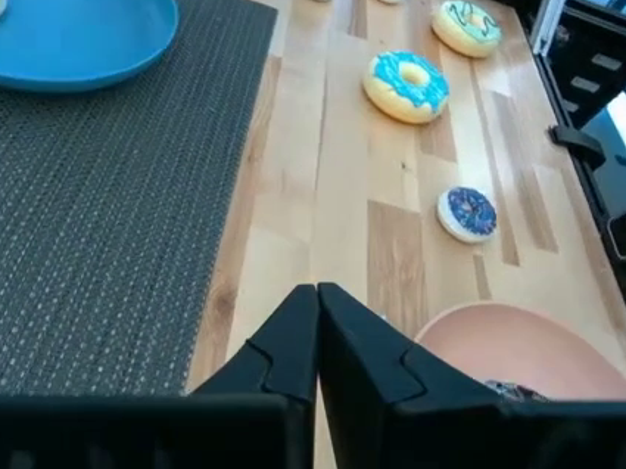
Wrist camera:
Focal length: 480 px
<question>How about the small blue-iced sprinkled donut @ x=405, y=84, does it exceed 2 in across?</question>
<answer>Yes.</answer>
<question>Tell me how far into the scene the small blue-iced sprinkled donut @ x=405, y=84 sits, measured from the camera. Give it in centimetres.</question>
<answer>43.7 cm from the camera.</answer>
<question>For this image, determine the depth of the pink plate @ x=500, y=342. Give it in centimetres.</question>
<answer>That's 32.4 cm.</answer>
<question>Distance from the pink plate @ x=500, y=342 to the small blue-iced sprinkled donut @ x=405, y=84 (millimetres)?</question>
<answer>I'd say 240 mm.</answer>
